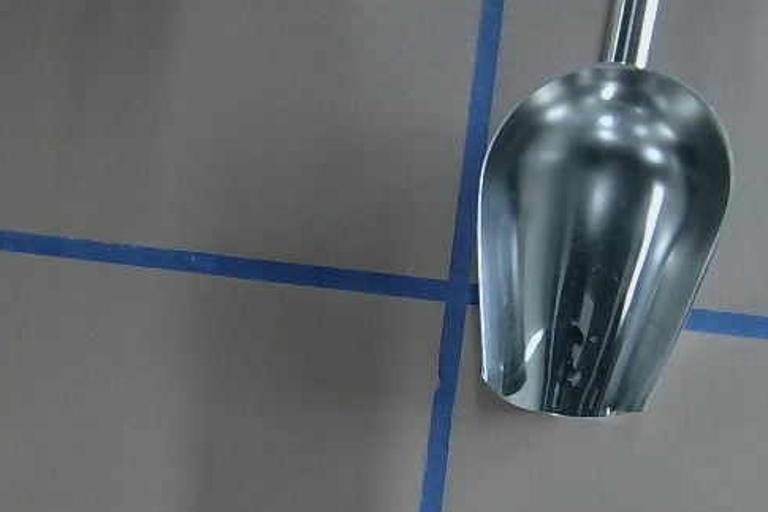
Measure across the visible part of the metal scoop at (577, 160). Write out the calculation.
Physical size ≈ 9.3 cm
Edge pixels: (493, 142), (727, 194)
Apparent size = sqrt((727 - 493)^2 + (194 - 142)^2) = 240 px
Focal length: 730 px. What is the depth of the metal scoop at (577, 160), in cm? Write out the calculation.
Distance = focal length * physical size / apparent size = 730 * 9.3 / 240 = 28.3 cm
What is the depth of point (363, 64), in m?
0.344
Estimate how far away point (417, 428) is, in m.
0.339
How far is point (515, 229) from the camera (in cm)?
30.8
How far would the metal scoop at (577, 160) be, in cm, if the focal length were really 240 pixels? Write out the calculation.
Distance = focal length * physical size / apparent size = 240 * 9.3 / 240 = 9.3 cm
